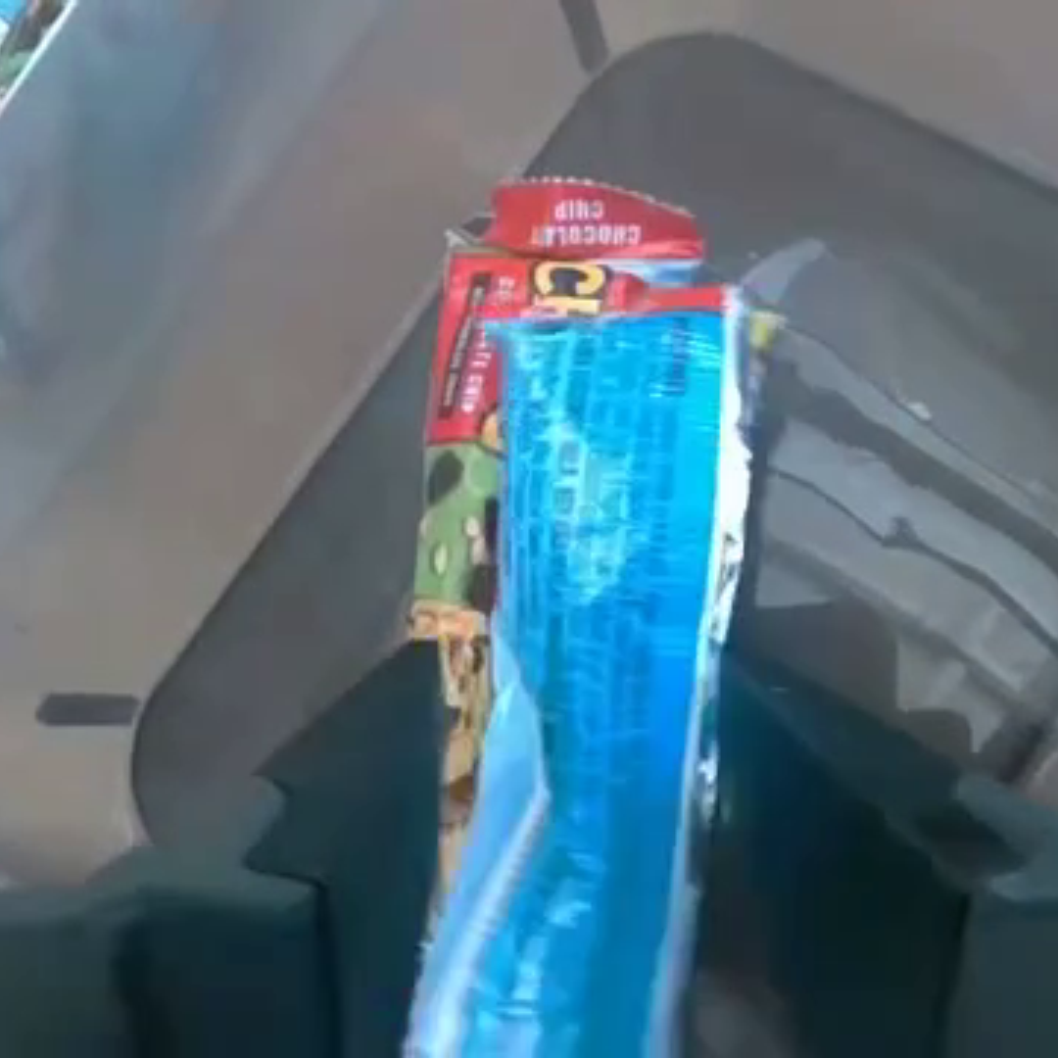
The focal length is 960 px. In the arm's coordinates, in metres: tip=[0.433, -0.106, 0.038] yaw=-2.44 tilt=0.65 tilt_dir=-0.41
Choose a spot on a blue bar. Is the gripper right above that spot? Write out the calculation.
Blue bar: pixel (583, 559)
Going straight down, the gripper lands at: (598, 697)
Error right in the picture ≈ -0.001 m
Error up in the picture ≈ 0.015 m
Picture right, in the arm's axes = (cos(yaw), sin(yaw)) = (cos(-2.44), sin(-2.44)) = (-0.764, -0.645)
Picture up, in the arm's axes = (-sin(yaw), cos(yaw)) = (0.645, -0.764)
Move = error right × picture right + error up × picture up = -0.001 × (-0.764, -0.645) + 0.015 × (0.645, -0.764) = (0.010, -0.011) m
Goal = tip + move = (0.433, -0.106) + (0.010, -0.011) = (0.443, -0.117) m
Distance to move = √(0.010² + (-0.011)²) = 0.015 m
Lined up (within 0.02 m)? 0.015 < 0.02, so yes
